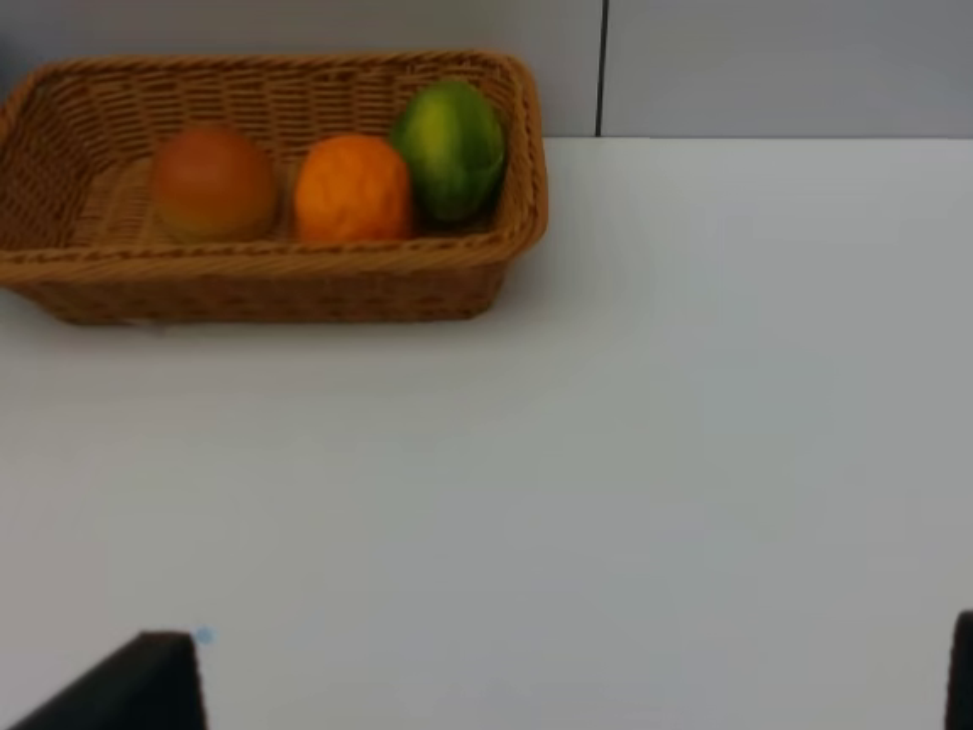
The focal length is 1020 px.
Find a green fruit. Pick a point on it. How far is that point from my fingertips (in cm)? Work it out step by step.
Where the fingertips would meet: pixel (579, 675), depth ≈ 12.0 cm
Green fruit: pixel (452, 151), depth ≈ 53.8 cm
Ahead = object depth - fingertip depth = 53.8 - 12.0 = 41.8 cm
Right of the fingertips ≈ -5.0 cm
Down from the fingertips ≈ -16.9 cm
Straight-line distance = √(ahead² + right² + down²) = √(41.8² + (-5.0)² + (-16.9)²) = 45.4 cm
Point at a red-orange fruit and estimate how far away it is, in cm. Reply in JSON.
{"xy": [212, 180], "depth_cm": 53.2}
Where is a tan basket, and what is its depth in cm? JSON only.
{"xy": [256, 288], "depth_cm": 50.3}
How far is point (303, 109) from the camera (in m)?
0.612
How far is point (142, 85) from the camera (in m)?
0.601
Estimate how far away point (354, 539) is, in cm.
44.9
